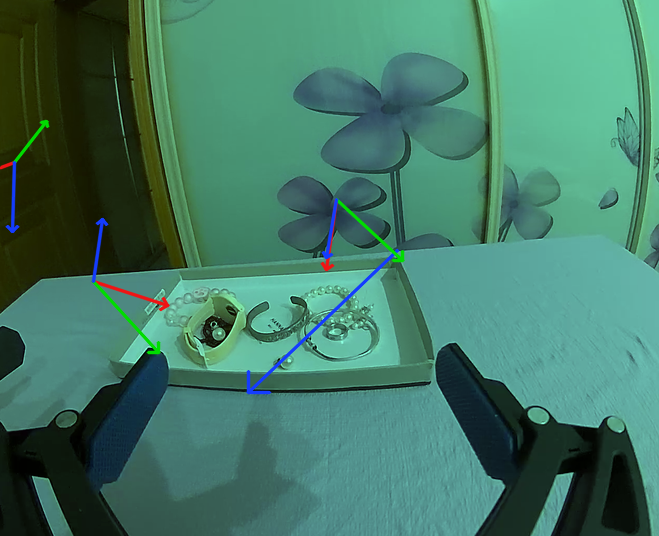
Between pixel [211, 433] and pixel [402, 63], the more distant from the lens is pixel [402, 63].
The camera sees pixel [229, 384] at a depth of 24.7 centimetres.
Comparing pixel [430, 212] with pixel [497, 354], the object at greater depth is pixel [430, 212].
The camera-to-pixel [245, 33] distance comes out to 57.8 centimetres.
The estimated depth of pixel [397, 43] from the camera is 60.1 centimetres.
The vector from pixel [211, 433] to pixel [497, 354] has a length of 25.6 centimetres.
